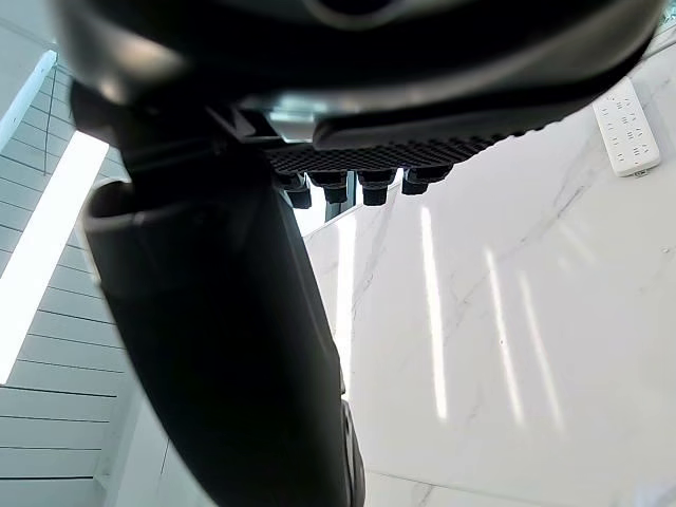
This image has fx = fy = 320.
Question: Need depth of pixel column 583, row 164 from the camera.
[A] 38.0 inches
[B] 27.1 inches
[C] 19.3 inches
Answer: B

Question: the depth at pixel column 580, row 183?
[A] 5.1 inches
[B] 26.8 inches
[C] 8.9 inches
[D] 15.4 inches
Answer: B

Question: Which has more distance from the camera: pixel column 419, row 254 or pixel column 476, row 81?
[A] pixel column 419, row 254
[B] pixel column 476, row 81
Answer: A

